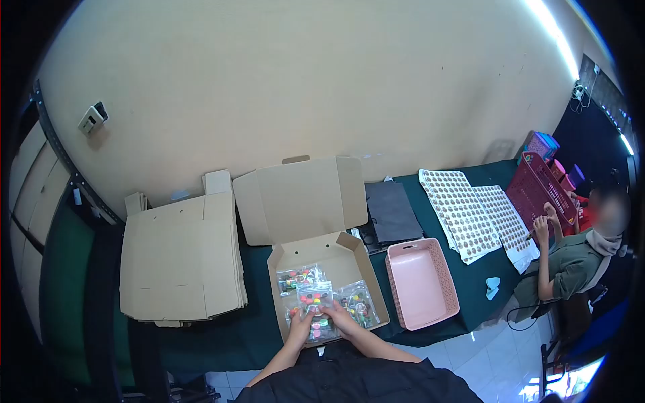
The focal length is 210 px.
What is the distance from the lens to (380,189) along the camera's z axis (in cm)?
88.3

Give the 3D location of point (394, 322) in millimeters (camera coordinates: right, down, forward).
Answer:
(237, 411, 604)

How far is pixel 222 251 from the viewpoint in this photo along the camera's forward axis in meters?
0.51

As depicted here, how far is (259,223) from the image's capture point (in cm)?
73.3

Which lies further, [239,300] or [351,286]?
[351,286]

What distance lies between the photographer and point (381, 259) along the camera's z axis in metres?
0.76

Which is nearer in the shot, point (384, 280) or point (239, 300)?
point (239, 300)

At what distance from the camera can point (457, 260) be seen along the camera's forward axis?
708 mm

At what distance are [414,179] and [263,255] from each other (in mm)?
804

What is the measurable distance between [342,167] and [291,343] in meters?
0.62

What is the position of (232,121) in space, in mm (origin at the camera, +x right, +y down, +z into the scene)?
(-341, -304, 656)

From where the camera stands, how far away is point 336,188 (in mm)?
799

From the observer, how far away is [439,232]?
2.606 feet

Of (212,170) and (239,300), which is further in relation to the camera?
(212,170)

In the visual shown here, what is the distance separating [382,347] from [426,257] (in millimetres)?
474

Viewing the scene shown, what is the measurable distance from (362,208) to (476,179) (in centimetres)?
84.6

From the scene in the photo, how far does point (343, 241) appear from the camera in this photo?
76.1cm

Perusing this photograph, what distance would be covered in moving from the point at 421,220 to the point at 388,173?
0.28 m

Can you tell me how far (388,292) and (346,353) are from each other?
12.22 inches

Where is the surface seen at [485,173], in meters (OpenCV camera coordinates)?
(1.073, -0.206, 1.066)

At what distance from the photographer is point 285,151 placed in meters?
0.73
